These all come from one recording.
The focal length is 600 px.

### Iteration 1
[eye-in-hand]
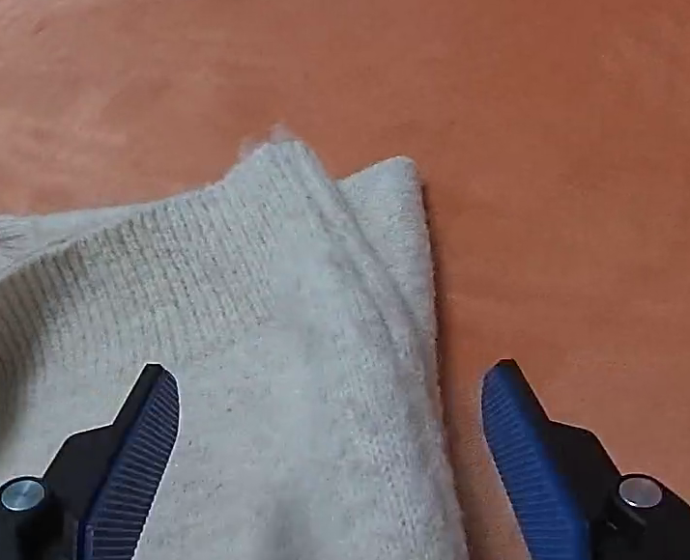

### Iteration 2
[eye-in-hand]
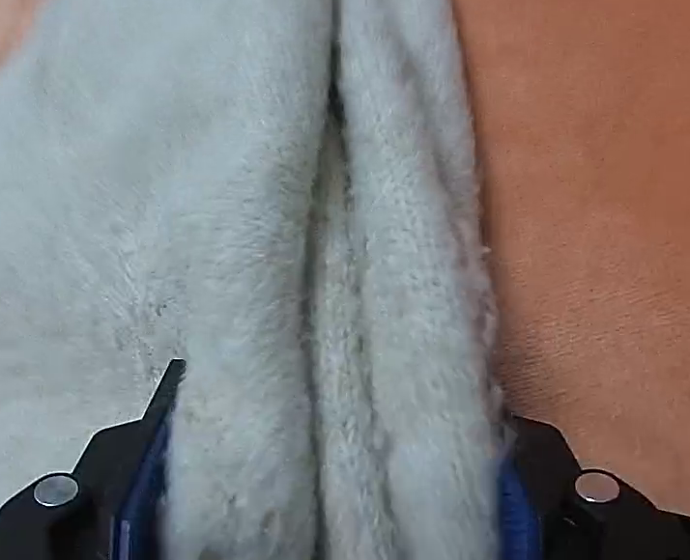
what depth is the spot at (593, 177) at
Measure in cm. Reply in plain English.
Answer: It's roughly 13.6 cm from the lens.
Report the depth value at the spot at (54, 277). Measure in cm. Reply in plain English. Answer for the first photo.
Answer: The spot at (54, 277) sits about 23.6 cm away.
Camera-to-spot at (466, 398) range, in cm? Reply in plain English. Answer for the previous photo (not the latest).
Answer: About 18.6 cm from the camera.
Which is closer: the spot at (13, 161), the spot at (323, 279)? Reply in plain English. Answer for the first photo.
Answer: The spot at (323, 279) is nearer.
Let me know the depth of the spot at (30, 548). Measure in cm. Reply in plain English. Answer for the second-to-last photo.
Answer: Somewhere near 6.8 cm.
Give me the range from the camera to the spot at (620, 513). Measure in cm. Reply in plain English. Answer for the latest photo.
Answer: Maybe 7.5 cm.
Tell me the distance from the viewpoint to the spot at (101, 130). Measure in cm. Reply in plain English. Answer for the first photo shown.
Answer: The depth is 35.3 cm.
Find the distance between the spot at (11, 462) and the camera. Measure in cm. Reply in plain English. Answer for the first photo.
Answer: The spot at (11, 462) sits about 21.6 cm away.
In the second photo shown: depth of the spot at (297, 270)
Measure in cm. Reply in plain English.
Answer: 11.8 cm or so.
